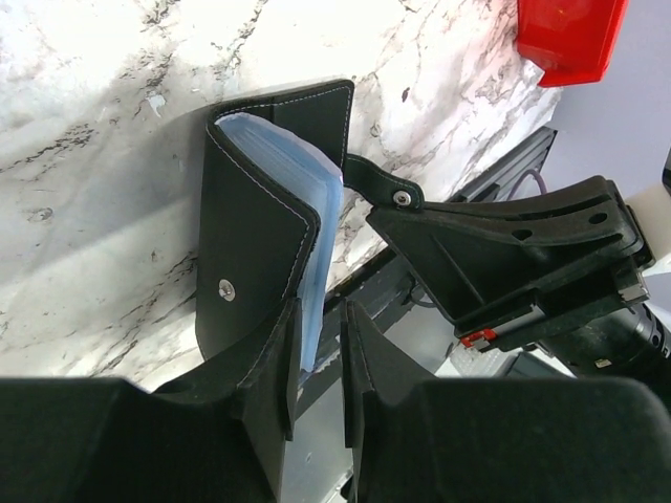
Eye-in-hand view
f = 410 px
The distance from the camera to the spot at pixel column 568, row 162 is 68 centimetres.
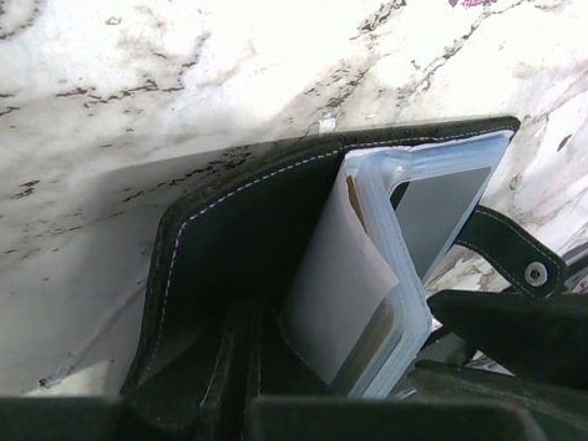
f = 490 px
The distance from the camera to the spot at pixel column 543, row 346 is 21 centimetres.
